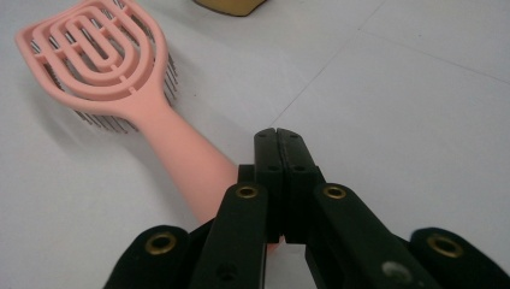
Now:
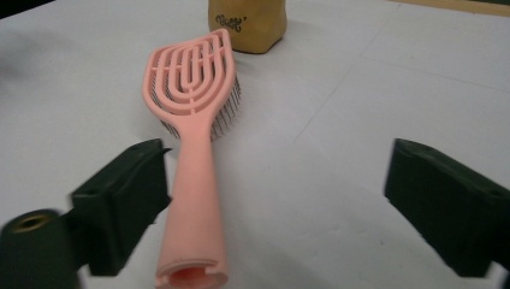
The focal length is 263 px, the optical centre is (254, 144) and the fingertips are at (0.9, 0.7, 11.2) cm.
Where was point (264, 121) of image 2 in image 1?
[230, 102]
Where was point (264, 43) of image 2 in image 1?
[245, 4]
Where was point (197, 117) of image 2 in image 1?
[143, 95]
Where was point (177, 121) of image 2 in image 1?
[116, 106]
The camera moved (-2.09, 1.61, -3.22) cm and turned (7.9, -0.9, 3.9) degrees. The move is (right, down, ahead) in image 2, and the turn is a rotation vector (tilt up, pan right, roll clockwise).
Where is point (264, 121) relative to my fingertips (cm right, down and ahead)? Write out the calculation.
In image 1: (230, 102)
Lens distortion: small
Without the rotation = (230, 102) rotated by (-7.9, 0.9, -3.9) degrees = (233, 140)
Parallax in x = 233 - 264 = -31 px
Pixels from centre = 233 - 254 = -21 px
Depth = (focal length · move right - pixels from centre · move ahead) / parallax = (263 · (-2.09) - (-21) · (-3.22)) / (-31) = (-549.67 - 67.62) / (-31) = -617.29 / (-31) = 19.9 cm
Right of the camera = (x - centre x) · depth / focal length = (264 - 254) · 19.9 / 263 = 0.8 cm
Down from the camera = (y - centre y) · depth / focal length = (121 - 144) · 19.9 / 263 = -1.7 cm
Offset = (right, down, depth) - fingertips = (0.8, -1.7, 19.9) - (0.9, 0.7, 11.2) = (-0.1, -2.4, 8.7) cm
Would the fingertips close on that exact spot? no
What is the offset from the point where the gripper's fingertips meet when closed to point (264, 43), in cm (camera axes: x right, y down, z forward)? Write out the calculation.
In image 1: (245, 4)
Lens distortion: small
Without the rotation = (245, 4) rotated by (-7.9, 0.9, -3.9) degrees = (242, 48)
Parallax in x = 242 - 264 = -22 px
Pixels from centre = 242 - 254 = -12 px
Depth = (focal length · move right - pixels from centre · move ahead) / parallax = (263 · (-2.09) - (-12) · (-3.22)) / (-22) = (-549.67 - 38.64) / (-22) = -588.31 / (-22) = 26.7 cm
Right of the camera = (x - centre x) · depth / focal length = (264 - 254) · 26.7 / 263 = 1.0 cm
Down from the camera = (y - centre y) · depth / focal length = (43 - 144) · 26.7 / 263 = -10.3 cm
Offset = (right, down, depth) - fingertips = (1.0, -10.3, 26.7) - (0.9, 0.7, 11.2) = (0.1, -11.0, 15.5) cm
Would the fingertips close on that exact spot? no
